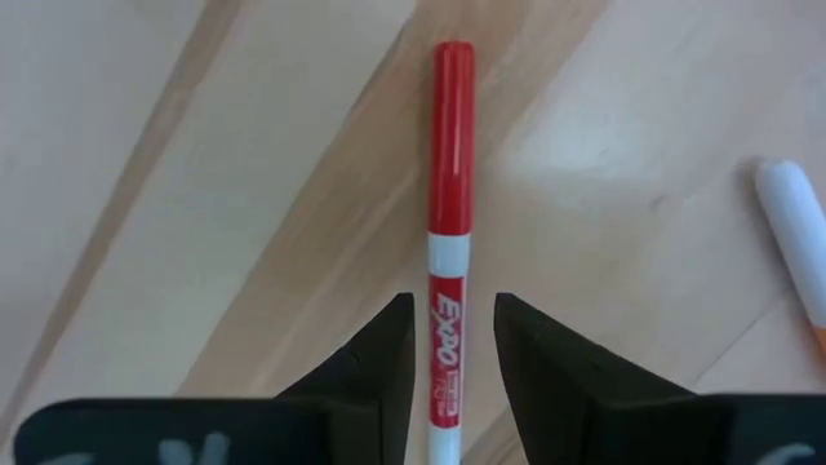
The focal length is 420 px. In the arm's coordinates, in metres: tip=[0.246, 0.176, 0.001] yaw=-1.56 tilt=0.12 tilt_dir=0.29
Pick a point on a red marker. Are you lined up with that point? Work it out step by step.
Red marker: pixel (452, 160)
Where the gripper would land: (453, 299)
Gap right in the image ≈ -0.002 m
Gap up in the image ≈ 0.037 m
Image right, in the arm's axes = (cos(yaw), sin(yaw)) = (cos(-1.56), sin(-1.56)) = (0.011, -1.000)
Image up, in the arm's axes = (-sin(yaw), cos(yaw)) = (1.000, 0.011)
Move = gap right · image right + gap up · image up = -0.002 · (0.011, -1.000) + 0.037 · (1.000, 0.011) = (0.037, 0.002) m
Goal = tip + move = (0.246, 0.176) + (0.037, 0.002) = (0.283, 0.178) m
Length of the move = √(0.037² + 0.002²) = 0.037 m
Lined up (within 0.02 m)? 0.037 ≥ 0.02, so no
